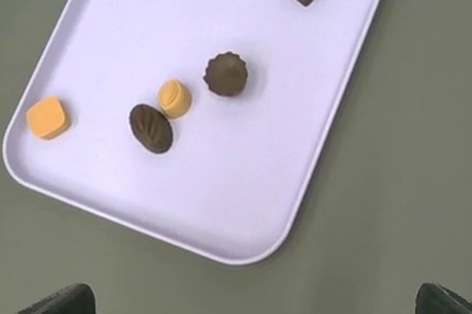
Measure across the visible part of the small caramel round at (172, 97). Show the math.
Actual size ≈ 2.4 cm
Endpoints: (161, 87), (186, 111)
Size in pixels = √((186 - 161)² + (111 - 87)²) = 35 px
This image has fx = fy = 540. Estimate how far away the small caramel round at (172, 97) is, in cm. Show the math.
Distance = focal length · actual size / size in pixels = 540 · 2.4 / 35 = 37.0 cm
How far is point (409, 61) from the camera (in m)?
0.353
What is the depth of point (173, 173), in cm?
36.9
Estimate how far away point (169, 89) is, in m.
0.368
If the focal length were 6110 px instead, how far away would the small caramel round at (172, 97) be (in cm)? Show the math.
Distance = focal length · actual size / size in pixels = 6110 · 2.4 / 35 = 419.0 cm
